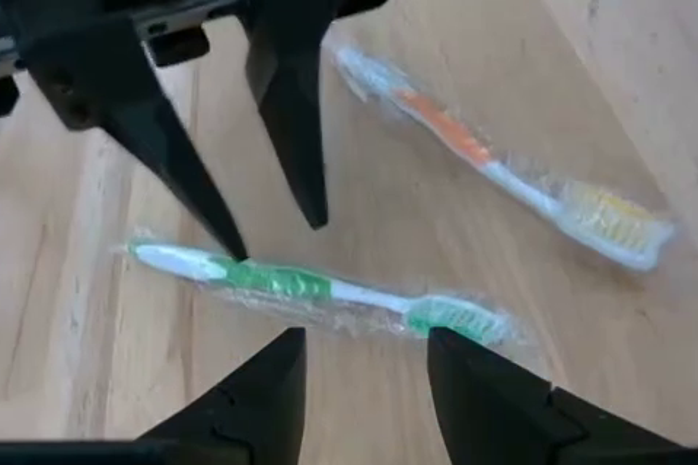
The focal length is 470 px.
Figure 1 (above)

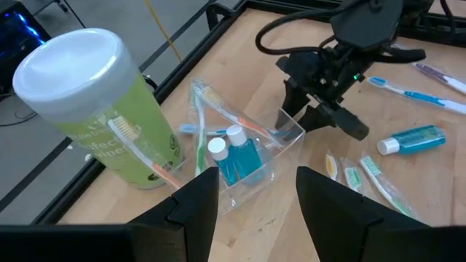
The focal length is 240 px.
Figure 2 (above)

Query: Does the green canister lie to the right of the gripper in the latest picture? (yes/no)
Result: no
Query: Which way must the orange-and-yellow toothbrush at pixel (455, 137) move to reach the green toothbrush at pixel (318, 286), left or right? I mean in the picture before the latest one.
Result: left
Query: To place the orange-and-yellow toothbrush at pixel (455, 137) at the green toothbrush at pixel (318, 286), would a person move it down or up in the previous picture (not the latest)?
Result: down
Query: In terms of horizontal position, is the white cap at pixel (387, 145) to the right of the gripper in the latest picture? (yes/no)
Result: yes
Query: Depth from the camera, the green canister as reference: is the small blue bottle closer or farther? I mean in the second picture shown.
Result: farther
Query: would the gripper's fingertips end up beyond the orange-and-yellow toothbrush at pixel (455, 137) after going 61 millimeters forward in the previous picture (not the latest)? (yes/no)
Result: no
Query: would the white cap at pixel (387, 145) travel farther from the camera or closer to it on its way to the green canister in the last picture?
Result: closer
